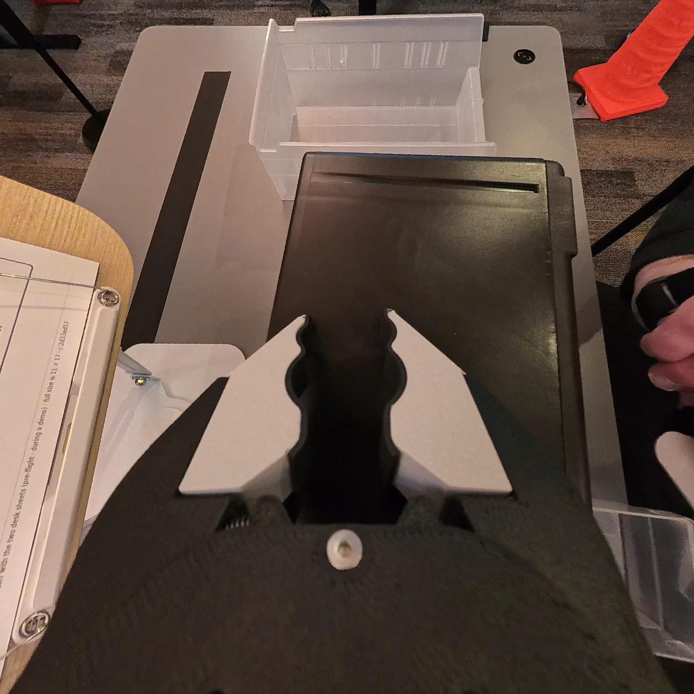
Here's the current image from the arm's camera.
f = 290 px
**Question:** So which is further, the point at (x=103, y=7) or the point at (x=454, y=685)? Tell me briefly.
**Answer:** The point at (x=103, y=7), by depth.

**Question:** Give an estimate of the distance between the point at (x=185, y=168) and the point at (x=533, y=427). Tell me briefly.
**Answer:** I'd say 22.3 inches.

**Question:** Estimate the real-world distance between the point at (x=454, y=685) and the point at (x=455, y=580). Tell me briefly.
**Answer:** That's roughly 0.4 inches.

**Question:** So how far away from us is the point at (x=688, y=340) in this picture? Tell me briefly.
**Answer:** The point at (x=688, y=340) sits about 6.2 inches away.

